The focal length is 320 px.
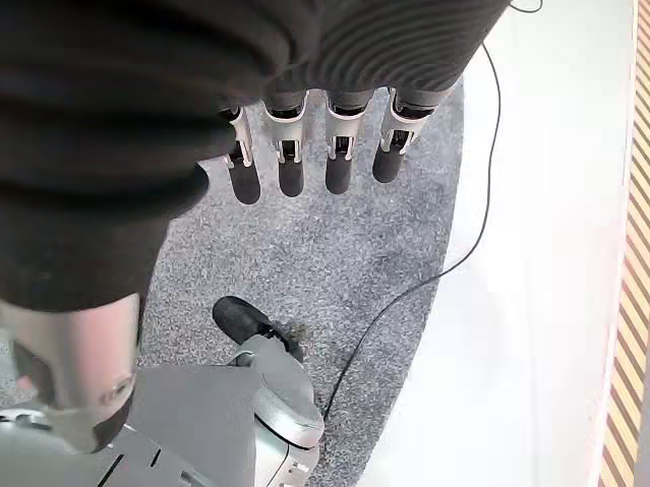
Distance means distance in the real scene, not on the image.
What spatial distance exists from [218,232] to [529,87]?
0.802m

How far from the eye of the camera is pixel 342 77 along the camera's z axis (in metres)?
0.078

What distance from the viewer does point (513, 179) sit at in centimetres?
72.8

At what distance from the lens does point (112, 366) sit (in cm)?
6.1

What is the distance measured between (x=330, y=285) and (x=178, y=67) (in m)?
0.613

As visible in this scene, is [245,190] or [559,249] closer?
[245,190]

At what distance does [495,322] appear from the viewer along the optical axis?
63.5cm

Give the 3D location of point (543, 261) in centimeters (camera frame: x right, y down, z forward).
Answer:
(44.5, 3.9, 68.0)

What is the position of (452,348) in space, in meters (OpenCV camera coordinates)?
(0.240, 0.199, 0.614)

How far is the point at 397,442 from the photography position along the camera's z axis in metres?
0.562

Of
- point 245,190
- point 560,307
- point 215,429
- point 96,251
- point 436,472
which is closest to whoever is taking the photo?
point 96,251

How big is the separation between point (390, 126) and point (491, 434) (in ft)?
2.119

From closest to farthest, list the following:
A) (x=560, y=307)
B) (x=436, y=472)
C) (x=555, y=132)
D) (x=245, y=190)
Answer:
(x=245, y=190) → (x=436, y=472) → (x=560, y=307) → (x=555, y=132)

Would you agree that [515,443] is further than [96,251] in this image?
Yes

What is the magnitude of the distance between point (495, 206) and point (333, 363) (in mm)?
469

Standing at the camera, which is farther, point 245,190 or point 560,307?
point 560,307

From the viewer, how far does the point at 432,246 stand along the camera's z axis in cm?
68.7

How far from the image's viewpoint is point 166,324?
60.4cm

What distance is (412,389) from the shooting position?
58.9 cm

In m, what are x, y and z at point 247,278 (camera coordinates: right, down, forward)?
(-0.155, 0.071, 0.638)

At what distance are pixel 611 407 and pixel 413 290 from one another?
418 millimetres

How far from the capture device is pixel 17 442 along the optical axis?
0.402ft

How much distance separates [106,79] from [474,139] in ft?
2.717
